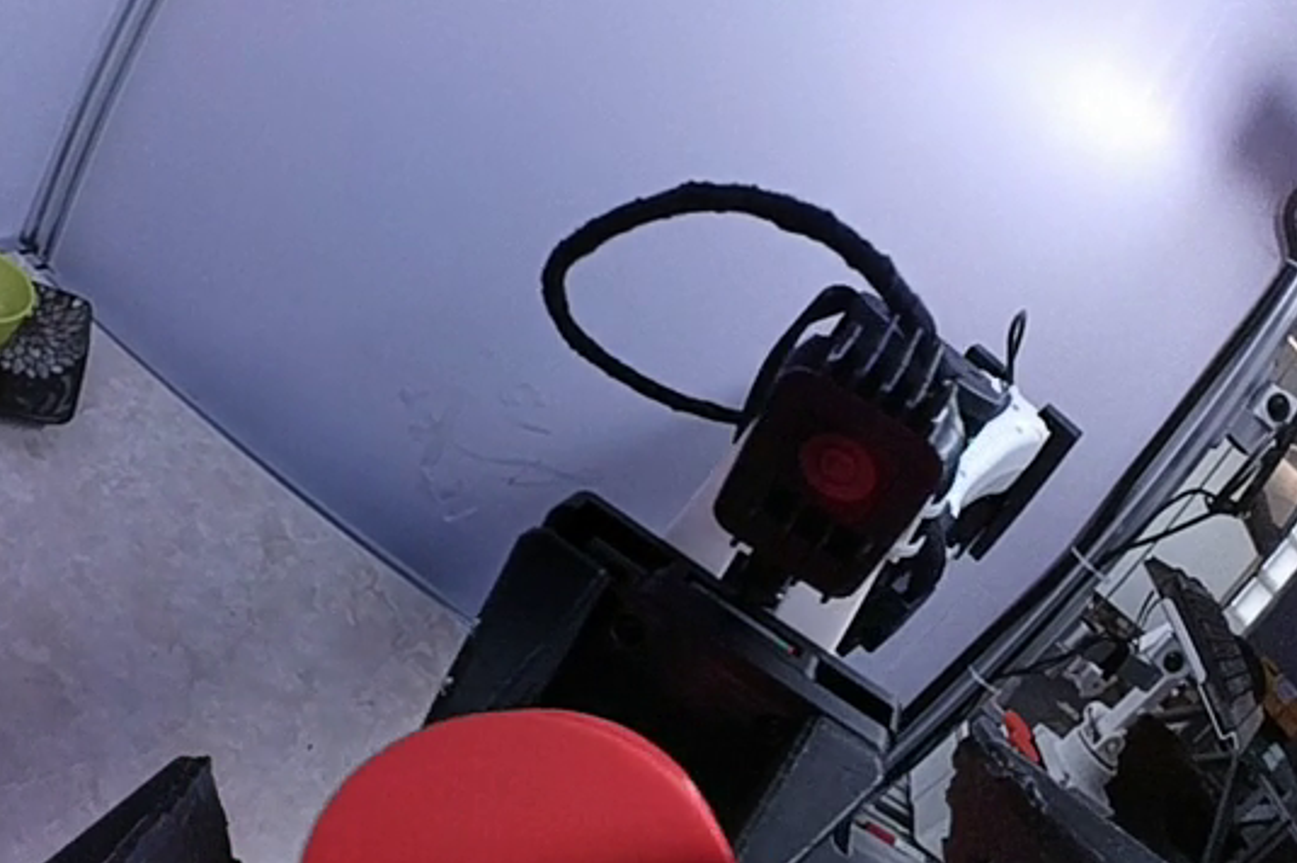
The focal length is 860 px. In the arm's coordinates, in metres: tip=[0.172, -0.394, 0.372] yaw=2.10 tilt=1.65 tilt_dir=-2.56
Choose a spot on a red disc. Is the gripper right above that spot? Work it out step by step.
Red disc: pixel (512, 837)
Where the gripper would land: (588, 807)
Error right in the picture ≈ -0.012 m
Error up in the picture ≈ -0.012 m
Picture right, in the arm's axes = (cos(yaw), sin(yaw)) = (cos(2.10), sin(2.10)) = (-0.505, 0.863)
Picture up, in the arm's axes = (-sin(yaw), cos(yaw)) = (-0.863, -0.505)
Move = error right × picture right + error up × picture up = -0.012 × (-0.505, 0.863) + (-0.012) × (-0.863, -0.505) = (0.016, -0.004) m
New position = tip + move = (0.172, -0.394) + (0.016, -0.004) = (0.188, -0.398) m
Distance to move = √(0.016² + (-0.004)²) = 0.016 m
Lined up (within 0.02 m)? 0.016 < 0.02, so yes
